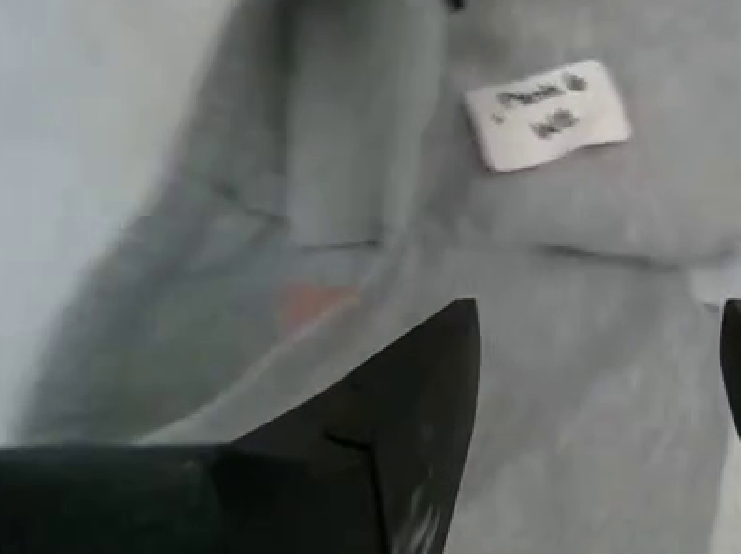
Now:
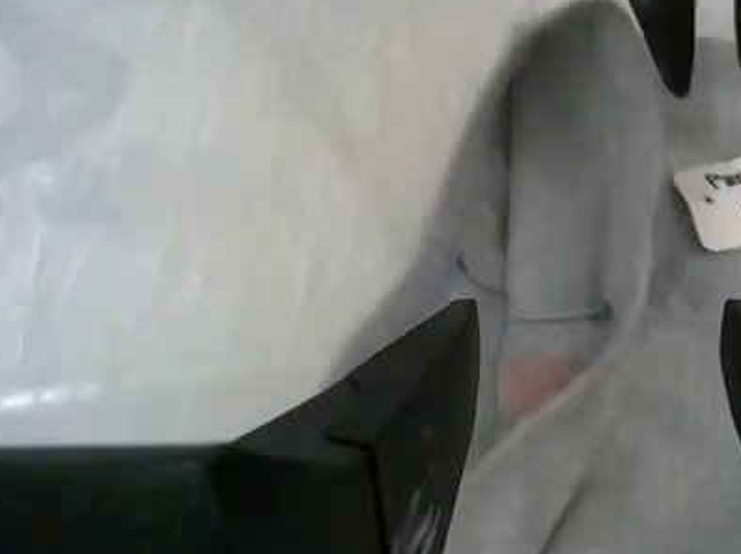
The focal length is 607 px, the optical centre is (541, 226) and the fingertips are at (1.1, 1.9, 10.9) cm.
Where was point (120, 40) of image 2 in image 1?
out of view
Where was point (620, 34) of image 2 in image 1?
out of view
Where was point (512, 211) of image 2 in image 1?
[290, 136]
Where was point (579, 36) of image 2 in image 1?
out of view
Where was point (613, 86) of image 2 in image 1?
out of view
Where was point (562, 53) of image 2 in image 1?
out of view
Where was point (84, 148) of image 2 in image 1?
out of view
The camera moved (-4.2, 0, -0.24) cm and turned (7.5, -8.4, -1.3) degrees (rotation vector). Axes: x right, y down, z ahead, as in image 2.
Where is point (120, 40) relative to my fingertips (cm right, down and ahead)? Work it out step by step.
Same point in image 1: out of view, so can't triangulate
Estimated depth ≈ 23.3 cm
Right of the camera ≈ -16.4 cm
Down from the camera ≈ -7.3 cm
Offset = (right, down, depth) - fingertips = (-16.4, -7.3, 23.3) - (1.1, 1.9, 10.9) = (-17.5, -9.2, 12.4) cm
If I closed now, would that point be between the fingertips? no
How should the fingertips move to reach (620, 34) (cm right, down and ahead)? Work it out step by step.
Same point in image 1: out of view, so can't triangulate
Estimated depth ≈ 22.7 cm
Right of the camera = (x - centre x) * depth / focal length = (620 - 541) * 22.7 / 607 = 3.0 cm
Down from the camera = (y - centre y) * depth / focal length = (34 - 226) * 22.7 / 607 = -7.2 cm
Offset = (right, down, depth) - fingertips = (3.0, -7.2, 22.7) - (1.1, 1.9, 10.9) = (1.9, -9.1, 11.8) cm
If I closed now, would that point be between the fingertips? no
